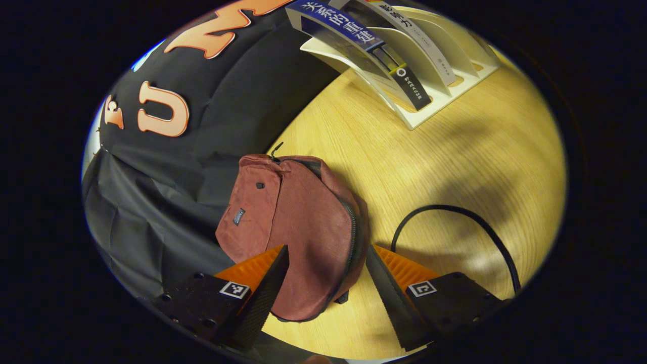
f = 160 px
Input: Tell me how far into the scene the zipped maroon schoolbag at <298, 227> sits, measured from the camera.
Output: That's 20.0 cm.
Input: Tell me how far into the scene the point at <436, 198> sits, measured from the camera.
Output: That's 15.0 cm.
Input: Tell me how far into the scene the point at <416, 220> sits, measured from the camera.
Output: That's 16.0 cm.
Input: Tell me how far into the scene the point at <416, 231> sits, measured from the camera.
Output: That's 15.6 cm.
